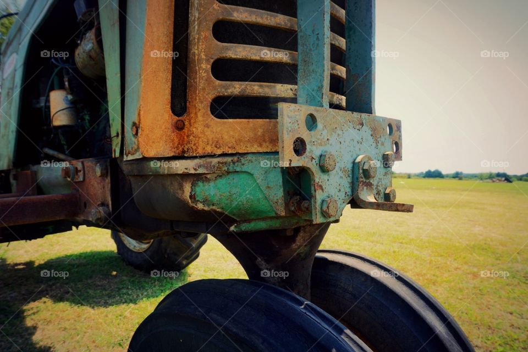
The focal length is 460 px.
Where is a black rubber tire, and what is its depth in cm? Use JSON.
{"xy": [240, 320], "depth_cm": 96.5}
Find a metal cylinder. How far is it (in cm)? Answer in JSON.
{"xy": [61, 109], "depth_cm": 169.6}
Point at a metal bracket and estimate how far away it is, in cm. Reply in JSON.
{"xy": [340, 157], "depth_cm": 104.6}
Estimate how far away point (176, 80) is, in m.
1.088
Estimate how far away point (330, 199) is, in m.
0.998
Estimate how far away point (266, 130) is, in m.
1.098
